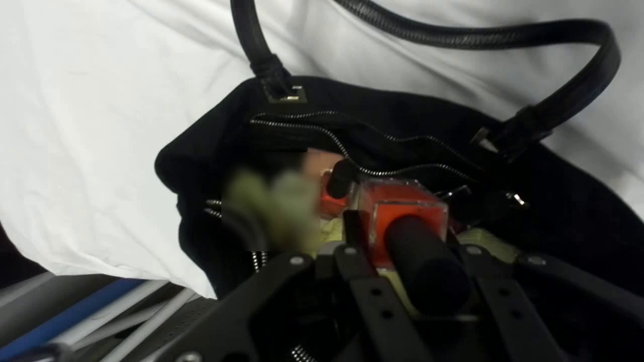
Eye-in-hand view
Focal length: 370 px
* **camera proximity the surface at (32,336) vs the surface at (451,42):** The surface at (451,42)
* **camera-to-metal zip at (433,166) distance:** 25.6 centimetres
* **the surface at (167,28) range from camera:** 34.8 centimetres
